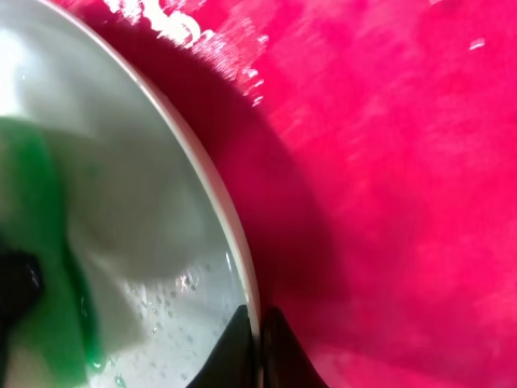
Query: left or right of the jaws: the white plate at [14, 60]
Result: In this image, the white plate at [14, 60] sits on the gripper's left.
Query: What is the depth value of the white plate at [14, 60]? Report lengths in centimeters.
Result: From the lens, the white plate at [14, 60] is about 10.8 centimetres away.
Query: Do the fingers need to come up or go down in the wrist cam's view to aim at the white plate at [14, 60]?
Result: Judging by the wrist camera, the tool tip reaches alignment with the white plate at [14, 60] by moving up.
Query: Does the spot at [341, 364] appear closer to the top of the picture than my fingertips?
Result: No.
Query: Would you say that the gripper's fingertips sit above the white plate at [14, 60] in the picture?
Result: No.
